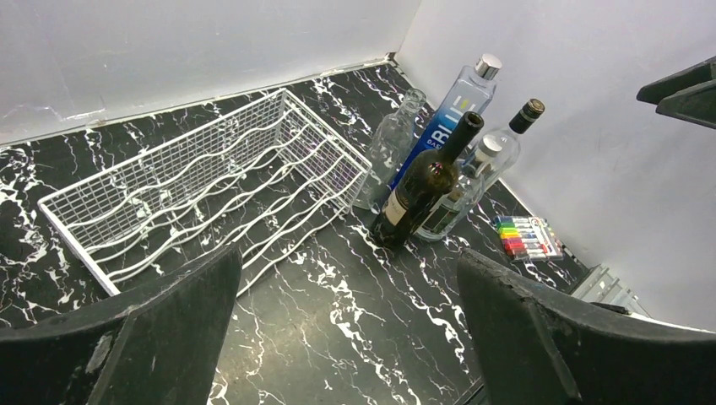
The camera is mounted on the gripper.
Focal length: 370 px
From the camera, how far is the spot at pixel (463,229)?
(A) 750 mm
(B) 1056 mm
A
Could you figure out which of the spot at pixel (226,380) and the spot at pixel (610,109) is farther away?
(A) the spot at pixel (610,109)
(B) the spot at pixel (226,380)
A
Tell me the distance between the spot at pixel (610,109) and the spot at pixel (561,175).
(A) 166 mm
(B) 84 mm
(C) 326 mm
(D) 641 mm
A
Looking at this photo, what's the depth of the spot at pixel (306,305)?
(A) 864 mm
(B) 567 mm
B
